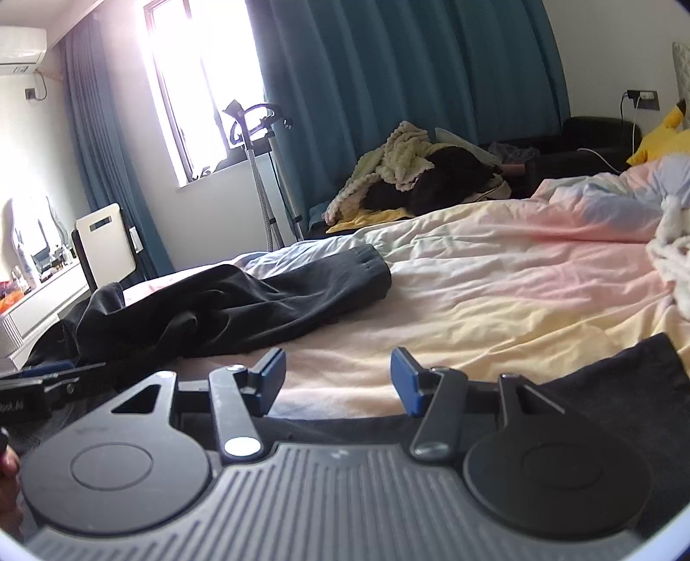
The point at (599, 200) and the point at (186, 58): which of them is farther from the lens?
point at (186, 58)
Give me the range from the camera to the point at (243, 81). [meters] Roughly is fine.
1.5
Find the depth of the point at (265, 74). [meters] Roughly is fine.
1.4
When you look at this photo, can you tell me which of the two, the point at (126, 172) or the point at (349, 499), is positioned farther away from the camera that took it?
point at (126, 172)
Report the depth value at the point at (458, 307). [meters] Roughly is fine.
0.4
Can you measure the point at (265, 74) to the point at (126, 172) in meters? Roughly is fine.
1.1
